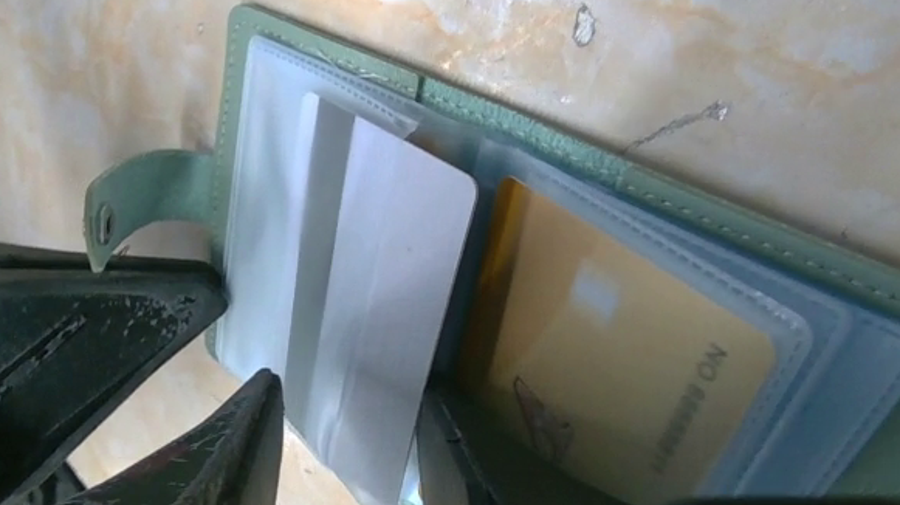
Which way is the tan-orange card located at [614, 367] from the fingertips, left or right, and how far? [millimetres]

right by 46 mm

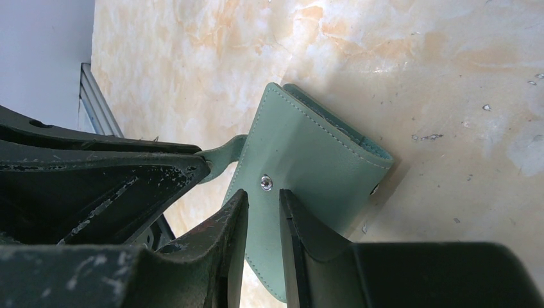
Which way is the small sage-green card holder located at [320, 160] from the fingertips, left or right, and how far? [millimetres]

right by 27 mm

